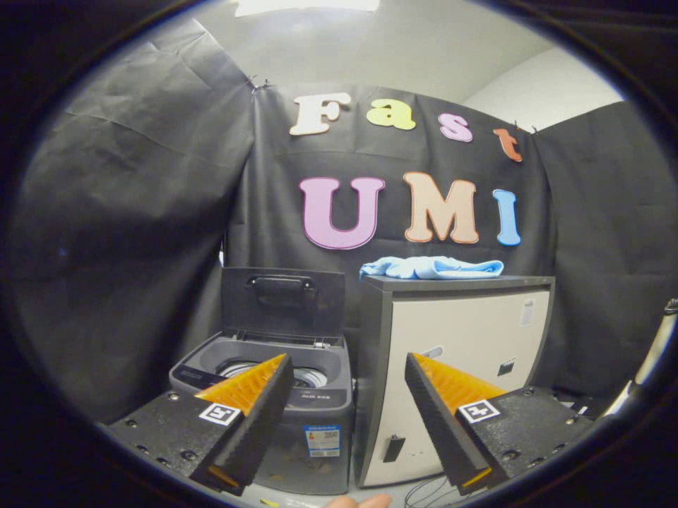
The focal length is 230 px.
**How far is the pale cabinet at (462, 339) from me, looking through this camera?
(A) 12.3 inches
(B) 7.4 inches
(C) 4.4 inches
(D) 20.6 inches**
(A)

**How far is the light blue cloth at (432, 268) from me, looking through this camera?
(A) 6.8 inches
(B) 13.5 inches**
(B)

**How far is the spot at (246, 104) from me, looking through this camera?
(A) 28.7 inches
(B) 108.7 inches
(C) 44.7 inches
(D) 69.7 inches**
(A)

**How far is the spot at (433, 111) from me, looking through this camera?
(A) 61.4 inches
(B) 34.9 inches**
(B)

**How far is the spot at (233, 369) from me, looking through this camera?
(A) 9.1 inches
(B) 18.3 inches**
(B)

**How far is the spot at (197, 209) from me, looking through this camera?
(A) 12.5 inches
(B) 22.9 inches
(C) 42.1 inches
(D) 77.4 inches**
(B)

